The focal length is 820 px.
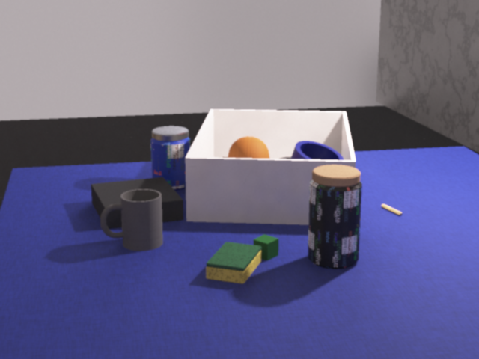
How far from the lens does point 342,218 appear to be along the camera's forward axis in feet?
4.101

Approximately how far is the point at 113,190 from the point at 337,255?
18.89 inches

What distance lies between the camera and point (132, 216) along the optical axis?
133.5 cm

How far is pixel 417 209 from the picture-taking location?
1.547 meters

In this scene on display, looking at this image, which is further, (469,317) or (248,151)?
(248,151)

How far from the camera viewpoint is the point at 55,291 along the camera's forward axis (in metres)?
1.203

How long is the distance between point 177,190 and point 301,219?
1.014 feet

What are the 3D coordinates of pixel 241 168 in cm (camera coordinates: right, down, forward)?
(0.3, -1.9, 144.8)

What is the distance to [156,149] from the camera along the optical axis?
1.634m

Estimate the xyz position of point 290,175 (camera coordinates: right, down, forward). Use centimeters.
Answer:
(8.9, -0.7, 144.5)

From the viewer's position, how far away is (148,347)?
1044 mm

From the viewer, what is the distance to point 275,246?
1.323m

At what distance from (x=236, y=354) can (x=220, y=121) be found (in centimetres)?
87.9

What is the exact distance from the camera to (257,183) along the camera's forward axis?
1.454 m

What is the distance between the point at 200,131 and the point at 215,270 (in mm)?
469

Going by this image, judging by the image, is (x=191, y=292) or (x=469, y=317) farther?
(x=191, y=292)

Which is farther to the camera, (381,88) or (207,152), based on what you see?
(381,88)
